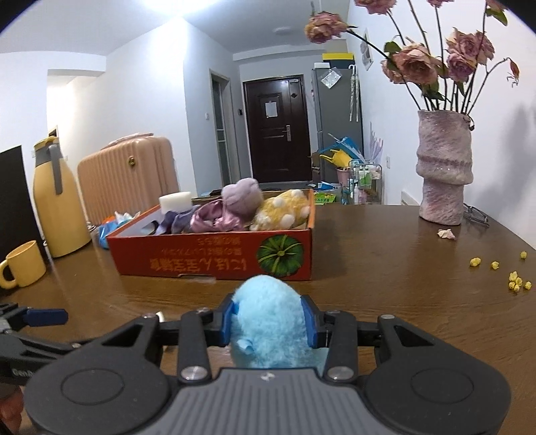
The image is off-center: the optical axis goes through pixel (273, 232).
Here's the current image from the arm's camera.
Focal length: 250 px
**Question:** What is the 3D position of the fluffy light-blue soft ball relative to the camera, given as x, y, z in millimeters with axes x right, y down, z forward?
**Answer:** (0, 42, 105)

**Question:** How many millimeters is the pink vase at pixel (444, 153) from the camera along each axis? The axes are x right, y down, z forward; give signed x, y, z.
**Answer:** (341, -171, 374)

